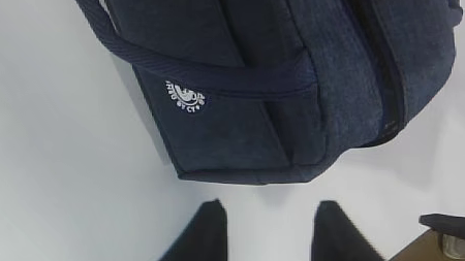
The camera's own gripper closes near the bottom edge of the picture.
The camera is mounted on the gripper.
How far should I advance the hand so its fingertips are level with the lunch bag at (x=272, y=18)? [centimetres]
13.3
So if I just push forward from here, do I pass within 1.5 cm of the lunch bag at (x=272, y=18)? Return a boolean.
False
